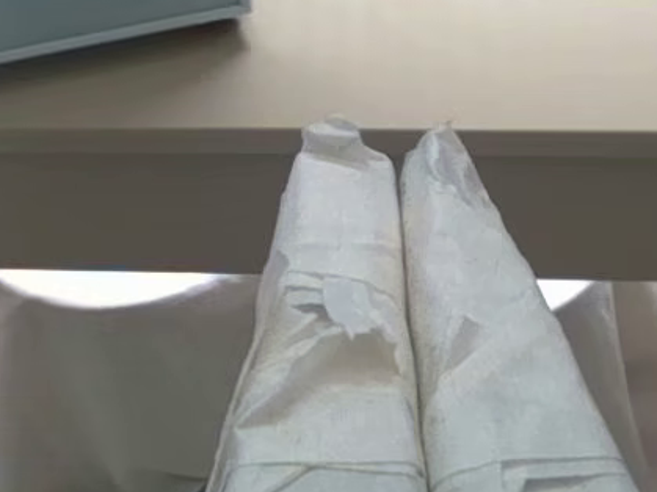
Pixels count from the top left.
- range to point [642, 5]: 0.502m
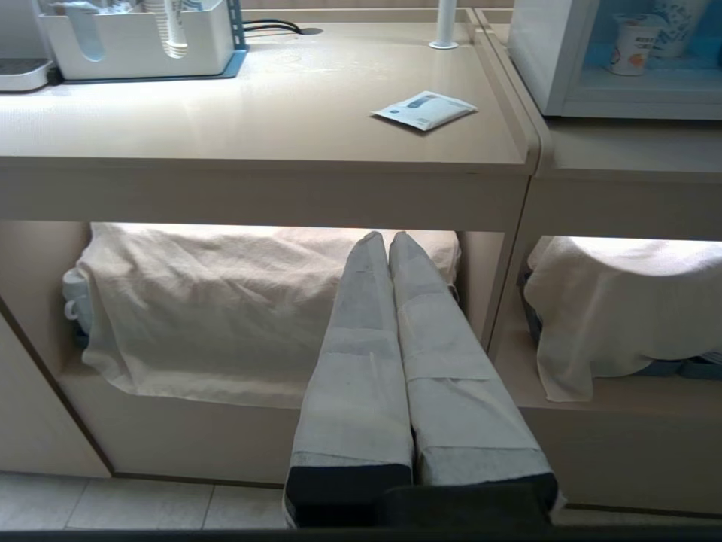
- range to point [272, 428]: 0.994m
